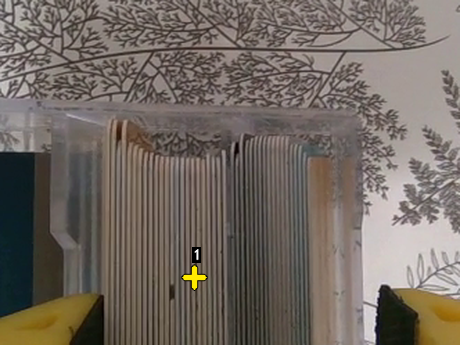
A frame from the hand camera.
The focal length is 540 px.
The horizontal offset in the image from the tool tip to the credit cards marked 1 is 0.3 inches to the left.
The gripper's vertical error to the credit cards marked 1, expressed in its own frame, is 0.3 inches up.
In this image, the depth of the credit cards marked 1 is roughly 3.6 inches.
